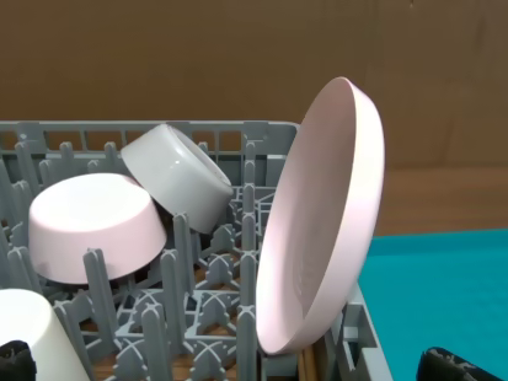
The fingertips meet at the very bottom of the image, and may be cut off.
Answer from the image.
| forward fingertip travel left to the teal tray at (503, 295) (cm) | 22.0 |
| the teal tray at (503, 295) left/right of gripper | right |
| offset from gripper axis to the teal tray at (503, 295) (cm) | right 24.8, down 14.3 |
